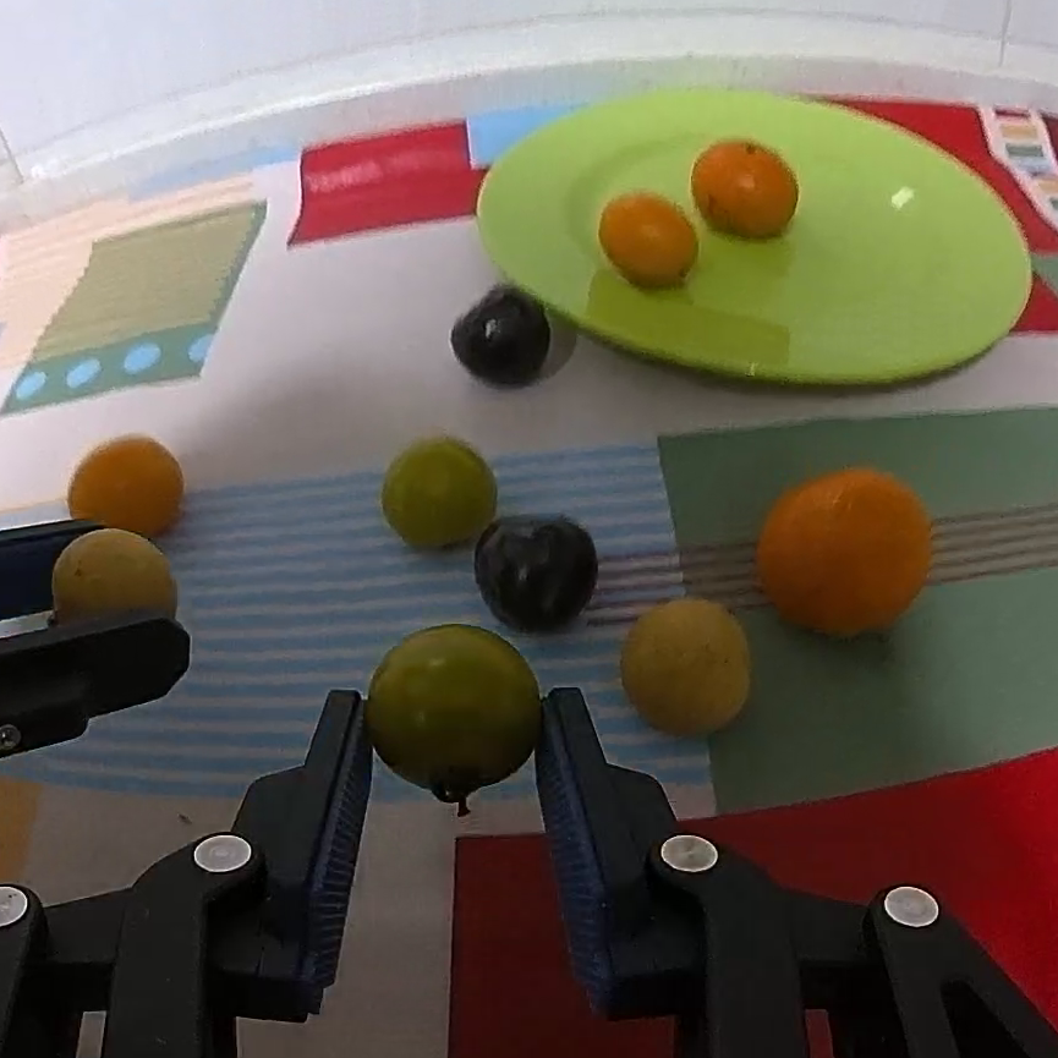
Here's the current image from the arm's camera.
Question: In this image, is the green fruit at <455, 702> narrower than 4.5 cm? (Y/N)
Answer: Y.

